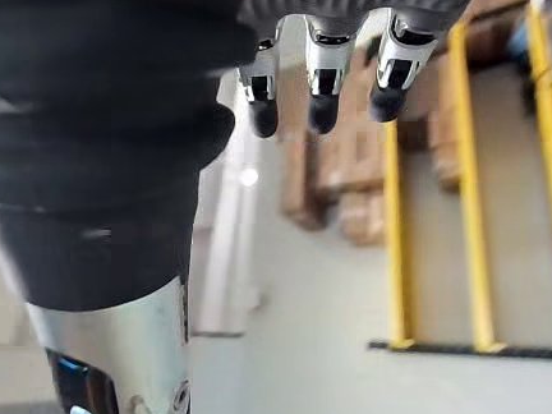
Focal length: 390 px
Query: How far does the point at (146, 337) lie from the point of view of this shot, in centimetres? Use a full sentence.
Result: The point at (146, 337) is at a depth of 8.3 centimetres.
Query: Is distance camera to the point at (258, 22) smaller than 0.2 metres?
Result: yes
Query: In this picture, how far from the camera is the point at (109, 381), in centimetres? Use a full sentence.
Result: In camera coordinates, the point at (109, 381) has a depth of 8.5 centimetres.
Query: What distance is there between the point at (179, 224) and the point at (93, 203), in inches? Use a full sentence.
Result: Between the point at (179, 224) and the point at (93, 203), the distance is 0.9 inches.
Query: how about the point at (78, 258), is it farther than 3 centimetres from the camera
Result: yes
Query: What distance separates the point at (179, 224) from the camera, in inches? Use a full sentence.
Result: Measured from the camera, the point at (179, 224) is 3.2 inches away.
